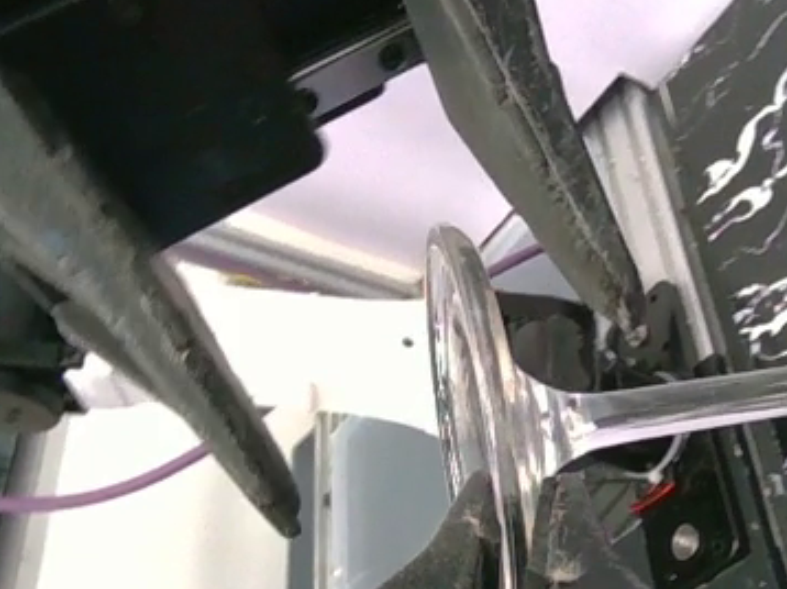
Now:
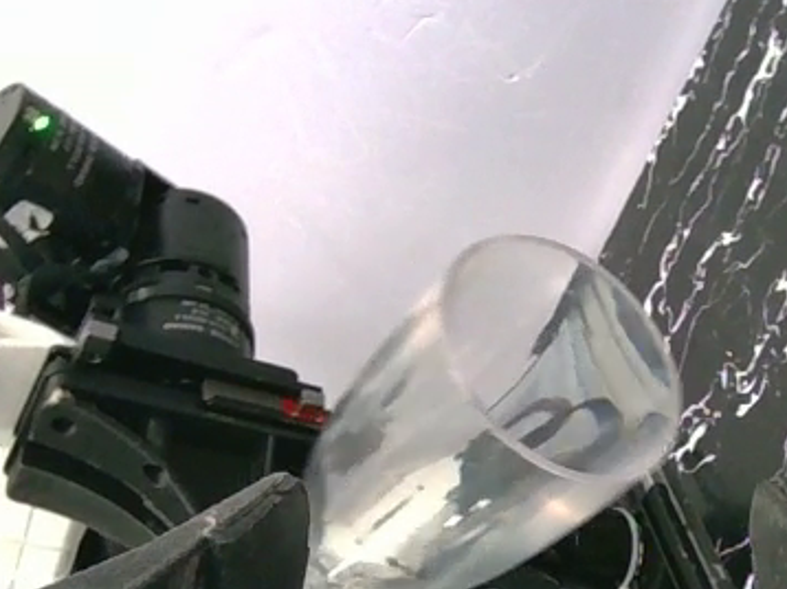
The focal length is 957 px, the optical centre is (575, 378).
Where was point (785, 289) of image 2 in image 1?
out of view
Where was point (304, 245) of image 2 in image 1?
out of view
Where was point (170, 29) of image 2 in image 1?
out of view
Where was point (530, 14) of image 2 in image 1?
out of view
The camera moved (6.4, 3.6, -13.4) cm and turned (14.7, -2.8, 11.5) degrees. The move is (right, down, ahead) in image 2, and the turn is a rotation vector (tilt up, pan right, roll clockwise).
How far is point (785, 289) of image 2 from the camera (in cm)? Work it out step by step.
Match in image 1: out of view, so can't triangulate
Estimated depth ≈ 59.8 cm
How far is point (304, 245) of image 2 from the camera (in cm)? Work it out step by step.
Match in image 1: out of view, so can't triangulate
Estimated depth ≈ 80.7 cm
